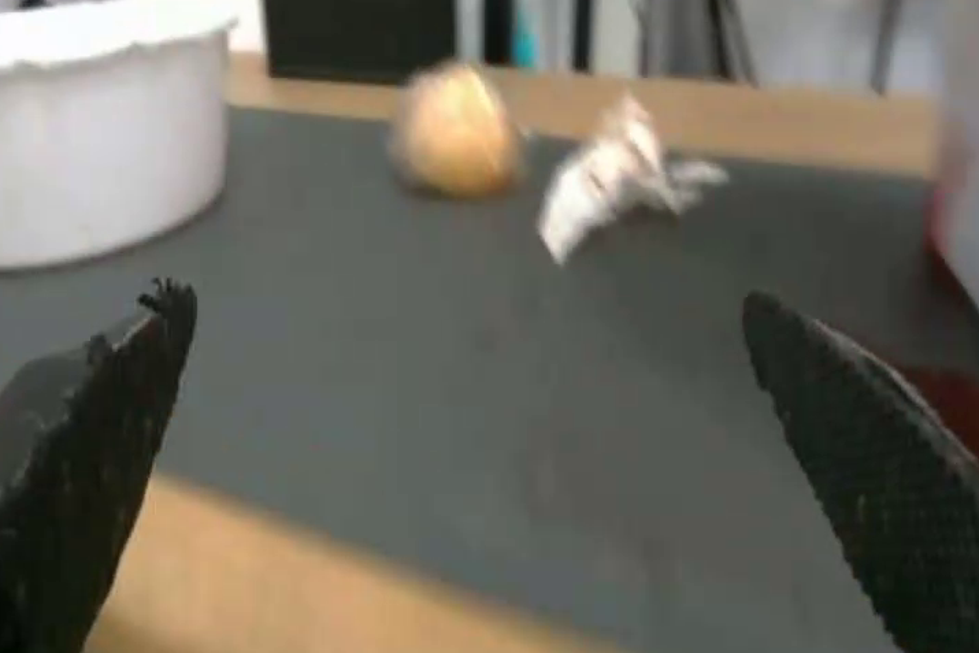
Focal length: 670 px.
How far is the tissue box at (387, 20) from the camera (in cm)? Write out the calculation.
Real span ≈ 22.8 cm
Endpoints: (265, 22), (455, 19)
Span in the image = √((455 − 265)² + (22 − 19)²) = 190 px
Distance = focal length × real span / span in the image = 670 × 22.8 / 190 = 80.4 cm
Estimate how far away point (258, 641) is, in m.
0.19
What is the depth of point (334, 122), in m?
0.62
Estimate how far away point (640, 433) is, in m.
0.25
